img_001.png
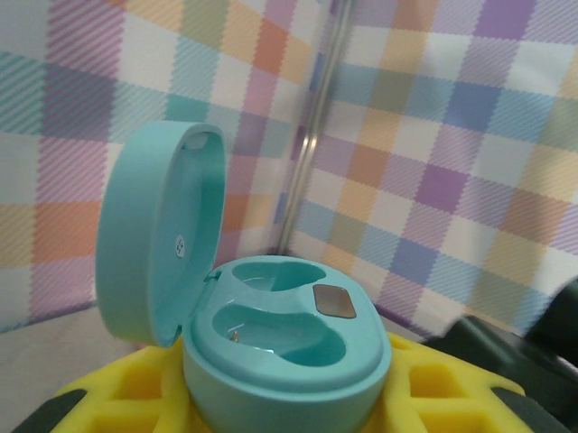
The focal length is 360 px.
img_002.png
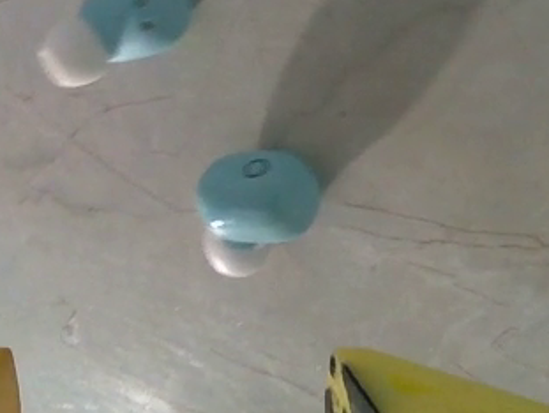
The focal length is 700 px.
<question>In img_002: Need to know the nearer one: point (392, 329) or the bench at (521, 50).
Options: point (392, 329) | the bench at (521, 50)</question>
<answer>the bench at (521, 50)</answer>
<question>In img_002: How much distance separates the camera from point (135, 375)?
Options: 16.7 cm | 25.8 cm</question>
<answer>16.7 cm</answer>
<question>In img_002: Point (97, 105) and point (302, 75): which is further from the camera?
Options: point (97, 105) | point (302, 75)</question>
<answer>point (97, 105)</answer>
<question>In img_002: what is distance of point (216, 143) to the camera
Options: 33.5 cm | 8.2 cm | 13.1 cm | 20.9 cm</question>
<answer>13.1 cm</answer>
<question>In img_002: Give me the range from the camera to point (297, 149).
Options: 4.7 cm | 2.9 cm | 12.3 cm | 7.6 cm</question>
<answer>12.3 cm</answer>
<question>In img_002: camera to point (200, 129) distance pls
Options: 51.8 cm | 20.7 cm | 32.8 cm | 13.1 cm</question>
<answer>13.1 cm</answer>
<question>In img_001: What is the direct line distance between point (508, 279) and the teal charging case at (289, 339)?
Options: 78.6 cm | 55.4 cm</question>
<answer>78.6 cm</answer>
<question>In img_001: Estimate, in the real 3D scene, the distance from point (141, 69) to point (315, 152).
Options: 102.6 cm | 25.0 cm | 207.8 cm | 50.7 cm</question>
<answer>50.7 cm</answer>
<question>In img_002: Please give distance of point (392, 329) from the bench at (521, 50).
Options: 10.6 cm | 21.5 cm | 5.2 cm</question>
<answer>5.2 cm</answer>
